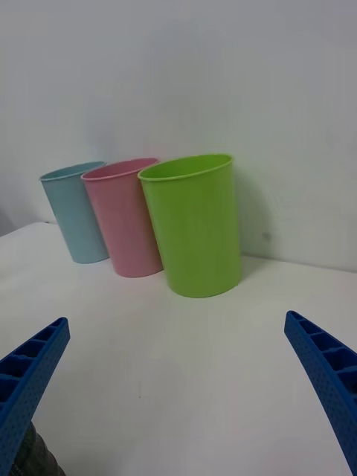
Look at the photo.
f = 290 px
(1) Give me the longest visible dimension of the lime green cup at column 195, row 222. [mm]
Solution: 270 mm.
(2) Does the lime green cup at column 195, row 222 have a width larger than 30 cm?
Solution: No.
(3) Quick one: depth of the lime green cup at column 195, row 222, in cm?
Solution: 46.9 cm.
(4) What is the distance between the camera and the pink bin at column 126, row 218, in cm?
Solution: 57.8 cm.
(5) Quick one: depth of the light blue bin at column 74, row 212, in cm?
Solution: 68.4 cm.
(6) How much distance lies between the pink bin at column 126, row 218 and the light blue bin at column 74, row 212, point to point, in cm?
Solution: 17.7 cm.
